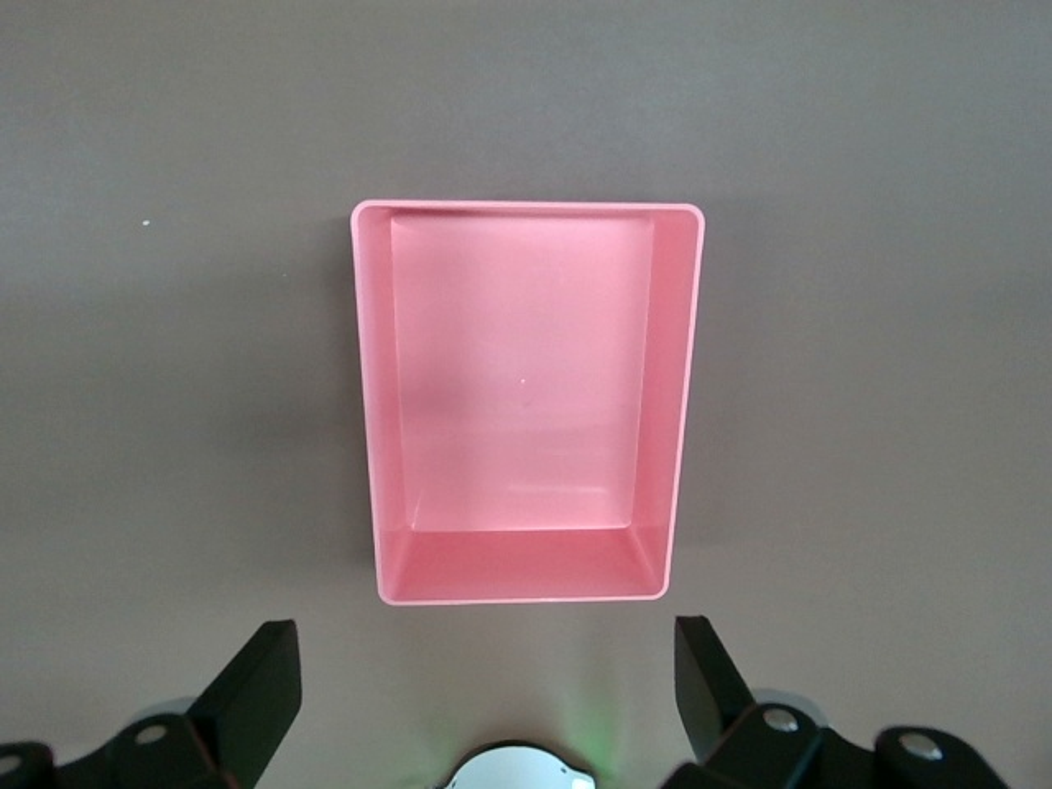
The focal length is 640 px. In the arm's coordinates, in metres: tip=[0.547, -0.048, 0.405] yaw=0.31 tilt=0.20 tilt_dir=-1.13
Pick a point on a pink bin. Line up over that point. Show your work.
Pink bin: at (528, 327)
Where the gripper would land: (499, 318)
Gap right in the image ≈ 0.024 m
Gap up in the image ≈ -0.009 m
Image right, in the arm's axes = (cos(yaw), sin(yaw)) = (cos(0.31), sin(0.31)) = (0.952, 0.305)
Image up, in the arm's axes = (-sin(yaw), cos(yaw)) = (-0.305, 0.952)
Move = gap right × image right + gap up × image up = 0.024 × (0.952, 0.305) + (-0.009) × (-0.305, 0.952) = (0.026, -0.001) m
Goal = tip + move = (0.547, -0.048) + (0.026, -0.001) = (0.573, -0.049) m
Length of the move = √(0.026² + (-0.001)²) = 0.026 m
Lined up already (within 0.02 m)? 0.026 ≥ 0.02, so no
